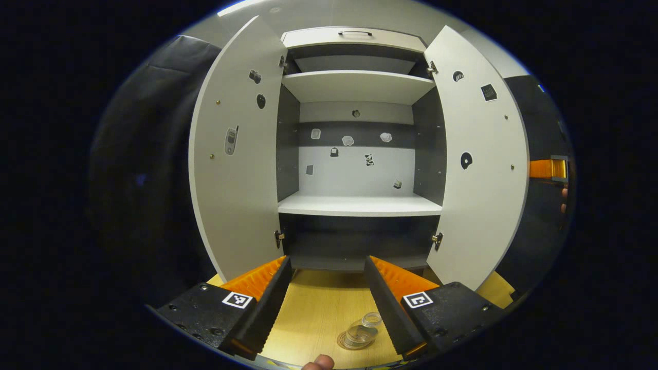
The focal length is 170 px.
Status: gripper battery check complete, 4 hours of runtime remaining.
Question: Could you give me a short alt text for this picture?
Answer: Fisheye view of a two-fingered gripper with orange pads in front of an open white cabinet with stickers on it.

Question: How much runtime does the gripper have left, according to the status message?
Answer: 4 hours

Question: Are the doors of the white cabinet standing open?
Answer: Yes, both are open.

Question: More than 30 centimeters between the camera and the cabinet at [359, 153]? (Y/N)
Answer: Y

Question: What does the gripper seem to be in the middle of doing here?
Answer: It seems to be facing an open cabinet, perhaps to put a clear container from the wooden surface inside.

